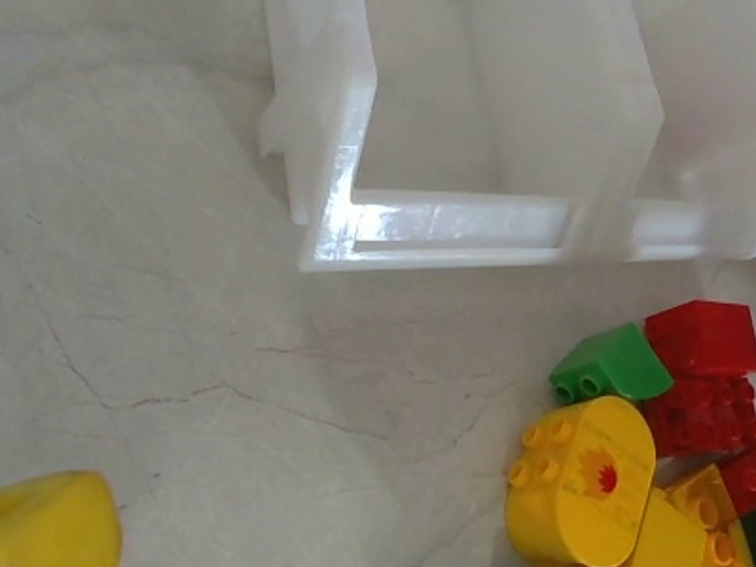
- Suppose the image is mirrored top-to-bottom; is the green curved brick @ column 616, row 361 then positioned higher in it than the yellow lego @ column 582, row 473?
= no
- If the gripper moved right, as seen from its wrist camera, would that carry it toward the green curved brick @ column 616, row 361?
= yes
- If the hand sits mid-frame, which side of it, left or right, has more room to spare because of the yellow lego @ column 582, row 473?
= left
